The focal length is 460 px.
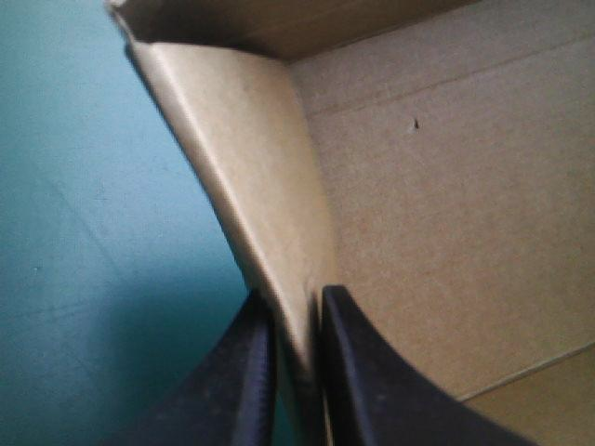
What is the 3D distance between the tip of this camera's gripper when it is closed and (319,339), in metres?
0.008

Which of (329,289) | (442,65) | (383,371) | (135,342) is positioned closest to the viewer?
(383,371)

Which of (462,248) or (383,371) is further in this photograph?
(462,248)

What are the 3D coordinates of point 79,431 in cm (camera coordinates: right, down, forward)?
(-11.4, 12.4, 24.8)

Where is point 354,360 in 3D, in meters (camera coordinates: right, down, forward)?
(0.011, 0.028, 0.081)

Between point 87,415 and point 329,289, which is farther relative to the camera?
point 87,415

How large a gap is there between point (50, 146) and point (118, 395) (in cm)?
15.8

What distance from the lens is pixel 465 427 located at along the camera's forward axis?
60 mm

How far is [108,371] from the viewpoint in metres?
0.261

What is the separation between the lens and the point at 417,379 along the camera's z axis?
75 millimetres

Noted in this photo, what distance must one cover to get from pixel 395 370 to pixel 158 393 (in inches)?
8.96

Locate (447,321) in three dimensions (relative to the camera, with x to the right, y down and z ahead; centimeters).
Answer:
(6.7, 5.3, 20.2)

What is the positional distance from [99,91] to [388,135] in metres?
0.221

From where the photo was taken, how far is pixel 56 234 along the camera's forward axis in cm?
27.7

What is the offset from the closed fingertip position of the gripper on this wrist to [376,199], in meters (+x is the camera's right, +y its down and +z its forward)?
(0.033, -0.032, 0.073)

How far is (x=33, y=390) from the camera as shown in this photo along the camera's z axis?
246 mm

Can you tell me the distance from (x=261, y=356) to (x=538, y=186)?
16.1 centimetres

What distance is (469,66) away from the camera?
0.189 metres

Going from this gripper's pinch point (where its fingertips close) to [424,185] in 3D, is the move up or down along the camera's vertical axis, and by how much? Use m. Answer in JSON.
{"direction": "up", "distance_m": 0.038}

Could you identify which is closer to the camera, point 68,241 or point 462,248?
point 462,248

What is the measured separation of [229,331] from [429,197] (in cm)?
12.6

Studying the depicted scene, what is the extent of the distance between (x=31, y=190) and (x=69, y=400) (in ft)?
0.404

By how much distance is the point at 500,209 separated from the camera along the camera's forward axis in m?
0.198

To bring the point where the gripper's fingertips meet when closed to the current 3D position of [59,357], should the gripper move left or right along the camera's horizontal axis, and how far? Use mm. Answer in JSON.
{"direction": "left", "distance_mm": 131}

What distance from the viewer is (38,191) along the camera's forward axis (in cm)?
28.1

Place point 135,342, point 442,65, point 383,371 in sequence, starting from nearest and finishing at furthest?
1. point 383,371
2. point 442,65
3. point 135,342

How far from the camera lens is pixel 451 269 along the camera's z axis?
0.199 metres
